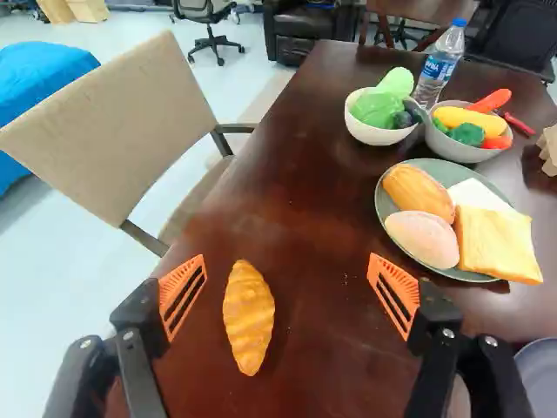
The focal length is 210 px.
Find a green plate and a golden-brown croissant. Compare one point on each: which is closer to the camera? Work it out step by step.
Green plate: pixel (384, 207), depth ≈ 38.8 cm
Golden-brown croissant: pixel (248, 319), depth ≈ 26.0 cm
Depths: 26.0 < 38.8
Answer: golden-brown croissant
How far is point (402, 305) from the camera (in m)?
0.128
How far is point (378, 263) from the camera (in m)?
0.165
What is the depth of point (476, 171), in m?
0.445
